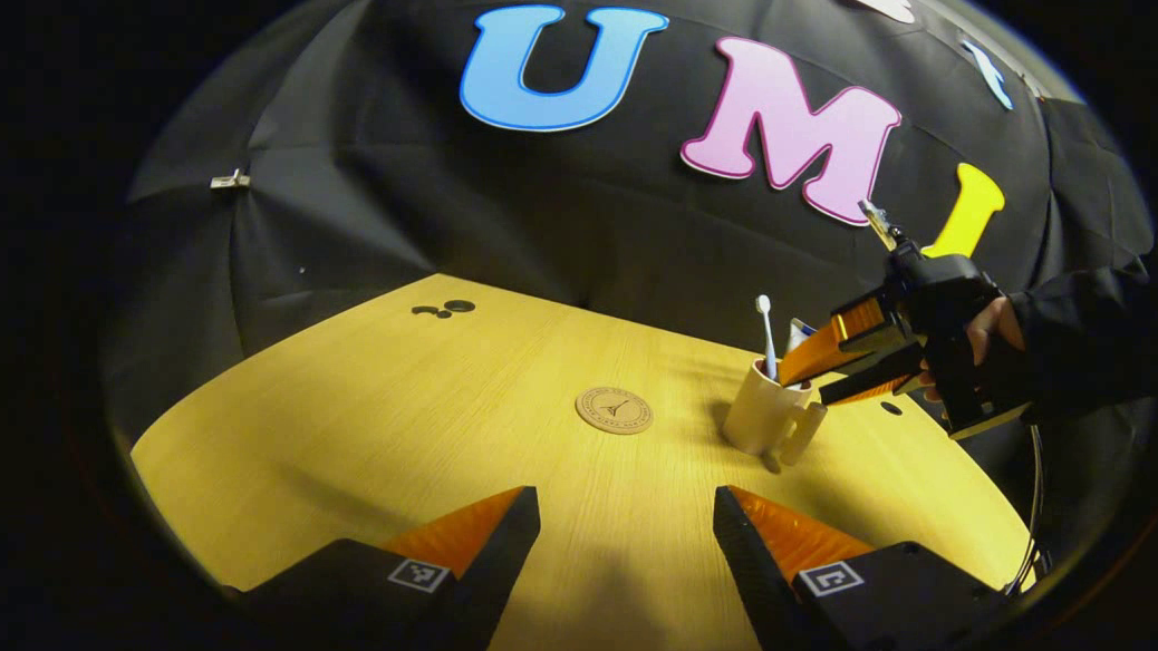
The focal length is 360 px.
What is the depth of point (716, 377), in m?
0.520
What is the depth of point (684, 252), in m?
0.570
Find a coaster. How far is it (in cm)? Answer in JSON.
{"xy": [614, 411], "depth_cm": 37.5}
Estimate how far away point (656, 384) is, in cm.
45.8
